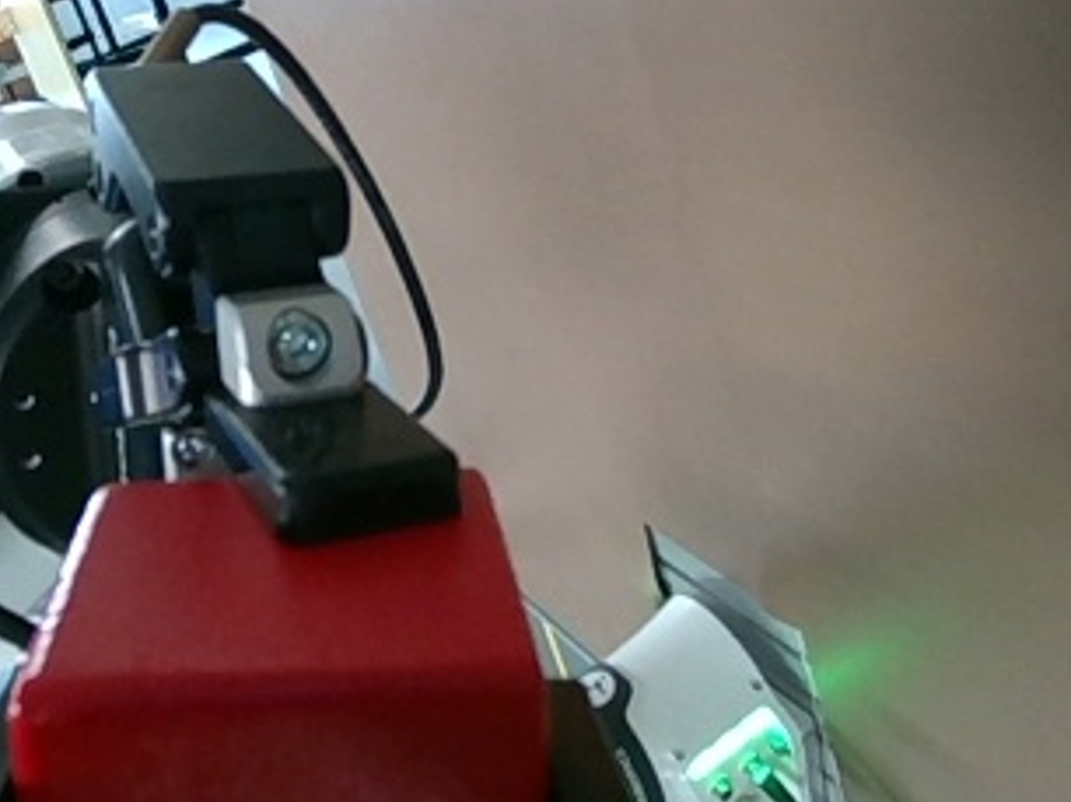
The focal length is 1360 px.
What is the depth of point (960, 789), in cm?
81.9
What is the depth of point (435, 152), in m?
1.147
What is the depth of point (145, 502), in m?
0.156
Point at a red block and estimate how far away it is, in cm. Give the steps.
Position in the image: (278, 751)
Edge pixels: (15, 779), (544, 779)
Size in the image = 544 − 15 = 529 px
True size ≈ 4.7 cm
Distance from the camera = focal length × true size ÷ size in the image = 1360 × 4.7 ÷ 529 = 12.1 cm
